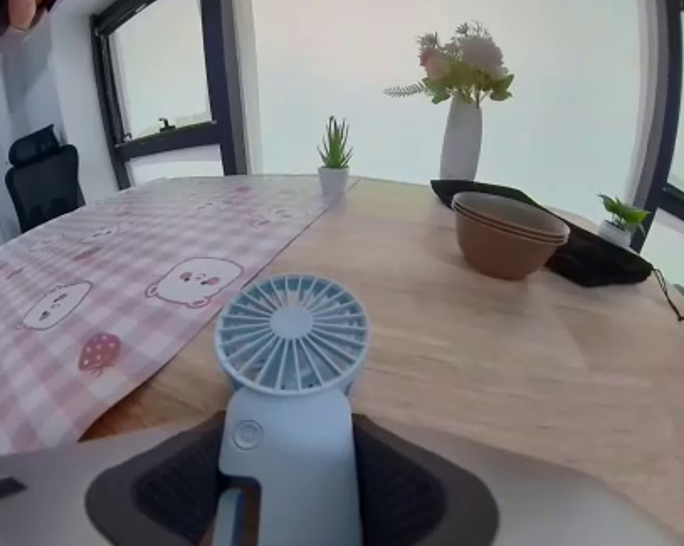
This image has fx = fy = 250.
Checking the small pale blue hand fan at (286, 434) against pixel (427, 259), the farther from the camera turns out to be pixel (427, 259).
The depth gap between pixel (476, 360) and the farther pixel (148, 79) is 30.4 inches.
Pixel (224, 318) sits 4.0 inches from the camera.
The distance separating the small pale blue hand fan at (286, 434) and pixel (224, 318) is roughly 2.2 inches.
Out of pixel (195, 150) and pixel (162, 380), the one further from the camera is pixel (195, 150).
